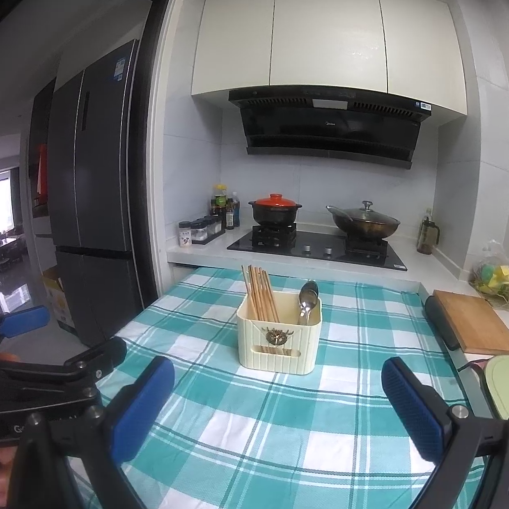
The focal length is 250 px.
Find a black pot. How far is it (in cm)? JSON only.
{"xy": [268, 216], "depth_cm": 110.2}
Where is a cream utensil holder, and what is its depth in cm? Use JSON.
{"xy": [286, 346], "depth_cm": 46.6}
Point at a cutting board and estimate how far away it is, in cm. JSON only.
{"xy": [480, 333], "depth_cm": 47.4}
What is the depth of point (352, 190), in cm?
127.8
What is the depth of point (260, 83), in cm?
82.2
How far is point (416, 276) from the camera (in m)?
0.862
